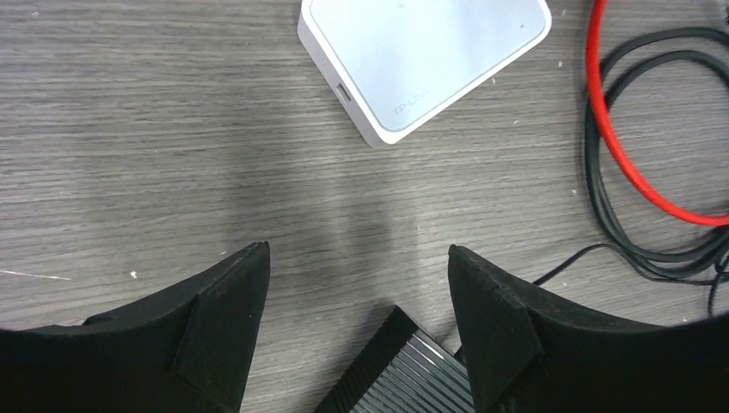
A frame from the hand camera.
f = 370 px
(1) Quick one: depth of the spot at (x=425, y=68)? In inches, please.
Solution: Roughly 6.1 inches.
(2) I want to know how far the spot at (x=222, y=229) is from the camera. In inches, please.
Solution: The camera is 6.4 inches from the spot at (x=222, y=229).
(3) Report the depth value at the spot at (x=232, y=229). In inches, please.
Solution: Approximately 6.4 inches.
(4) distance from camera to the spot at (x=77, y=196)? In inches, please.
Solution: Its depth is about 5.8 inches.
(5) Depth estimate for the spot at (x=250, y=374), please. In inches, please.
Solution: I'd estimate 6.6 inches.
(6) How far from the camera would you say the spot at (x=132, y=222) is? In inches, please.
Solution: Roughly 6.0 inches from the viewpoint.
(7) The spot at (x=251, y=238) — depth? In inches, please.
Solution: 6.5 inches or so.
